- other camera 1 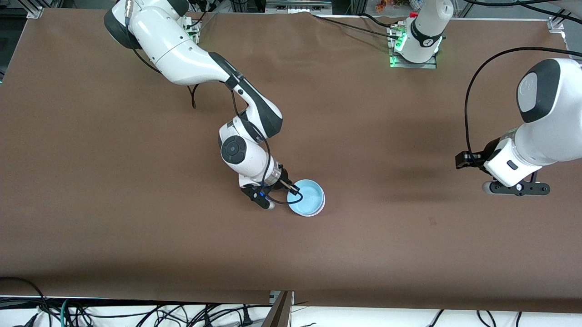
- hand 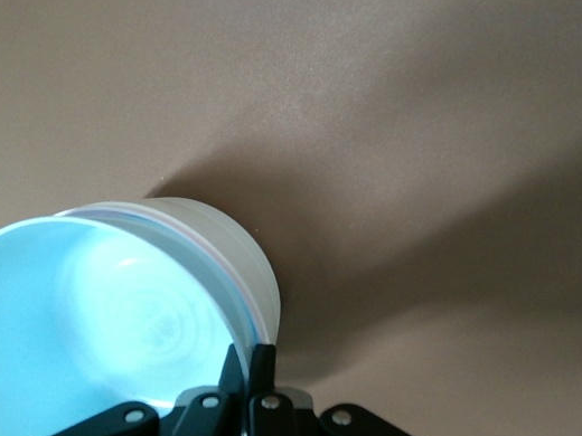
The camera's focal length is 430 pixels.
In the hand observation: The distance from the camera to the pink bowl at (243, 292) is 0.158 metres.
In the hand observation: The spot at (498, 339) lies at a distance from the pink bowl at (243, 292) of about 0.111 metres.
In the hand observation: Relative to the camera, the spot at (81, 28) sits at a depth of 0.204 metres.
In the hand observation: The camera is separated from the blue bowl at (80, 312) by 0.198 metres.
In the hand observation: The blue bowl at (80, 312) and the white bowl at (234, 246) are 0.082 metres apart.
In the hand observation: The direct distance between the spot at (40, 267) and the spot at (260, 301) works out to 0.094 metres.
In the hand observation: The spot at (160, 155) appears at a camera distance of 0.212 metres.
